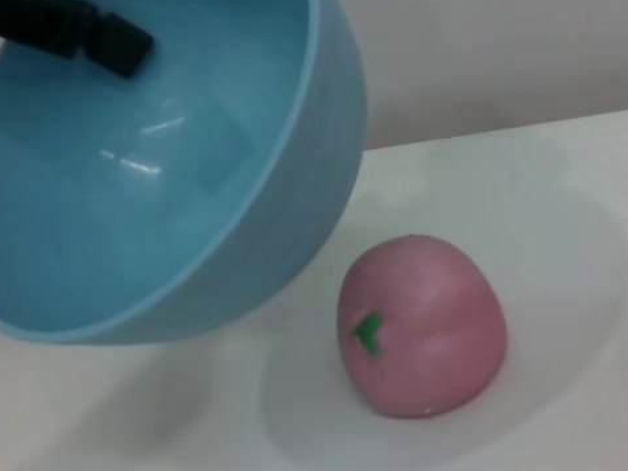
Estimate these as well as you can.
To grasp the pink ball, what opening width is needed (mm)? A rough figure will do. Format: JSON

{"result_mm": 59}

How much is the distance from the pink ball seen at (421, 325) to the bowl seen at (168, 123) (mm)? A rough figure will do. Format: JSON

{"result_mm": 140}

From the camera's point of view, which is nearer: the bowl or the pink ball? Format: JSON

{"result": "pink ball"}

